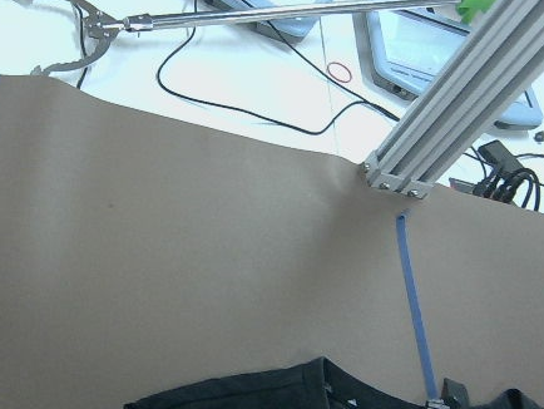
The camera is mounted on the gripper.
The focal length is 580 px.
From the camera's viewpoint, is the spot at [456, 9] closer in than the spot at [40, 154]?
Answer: No.
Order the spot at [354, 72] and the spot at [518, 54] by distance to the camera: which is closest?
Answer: The spot at [518, 54].
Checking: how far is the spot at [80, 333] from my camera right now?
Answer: 39.6 centimetres.
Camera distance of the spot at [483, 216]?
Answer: 64.0 centimetres.
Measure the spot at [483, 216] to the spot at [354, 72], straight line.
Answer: 35.6 centimetres.
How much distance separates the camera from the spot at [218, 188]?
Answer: 52.3 centimetres.
